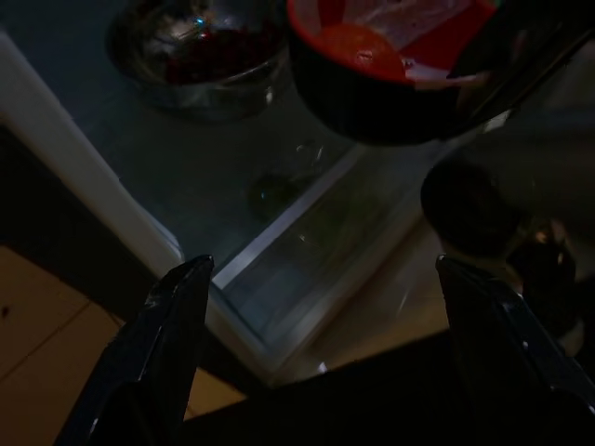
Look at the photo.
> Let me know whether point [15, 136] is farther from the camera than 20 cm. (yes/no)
No
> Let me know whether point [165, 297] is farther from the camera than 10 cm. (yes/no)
No
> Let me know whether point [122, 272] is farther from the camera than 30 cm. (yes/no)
No
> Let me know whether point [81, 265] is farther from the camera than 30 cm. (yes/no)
No
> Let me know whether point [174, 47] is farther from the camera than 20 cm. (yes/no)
Yes
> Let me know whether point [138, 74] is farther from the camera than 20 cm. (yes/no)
Yes
